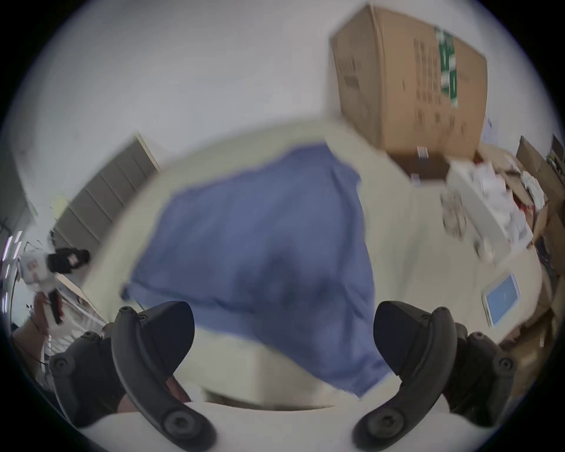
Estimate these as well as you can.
Comparing the spot at pixel (x=289, y=214) and the spot at pixel (x=397, y=231), the smaller distance from the camera belongs to the spot at pixel (x=397, y=231).
The depth of the spot at pixel (x=224, y=169) is 62.9 cm.
The spot at pixel (x=328, y=118) and the spot at pixel (x=397, y=231) are 81.3 cm apart.
